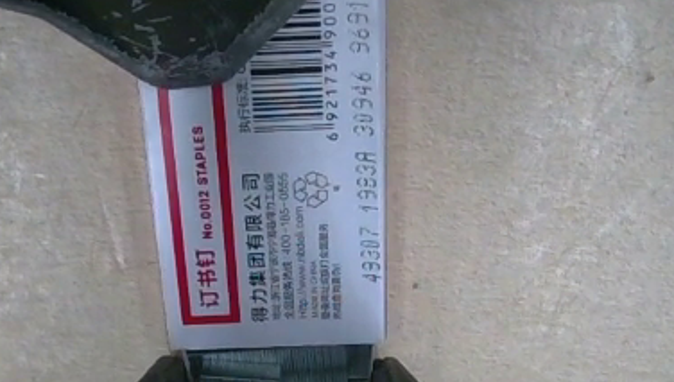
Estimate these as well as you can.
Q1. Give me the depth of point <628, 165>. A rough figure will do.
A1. ~6 inches

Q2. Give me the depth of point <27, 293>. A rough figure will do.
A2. ~6 inches

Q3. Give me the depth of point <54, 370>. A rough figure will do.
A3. ~6 inches

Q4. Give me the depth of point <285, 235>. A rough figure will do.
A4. ~5 inches

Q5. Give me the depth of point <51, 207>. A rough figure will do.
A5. ~5 inches

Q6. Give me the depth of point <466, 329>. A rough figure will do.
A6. ~6 inches

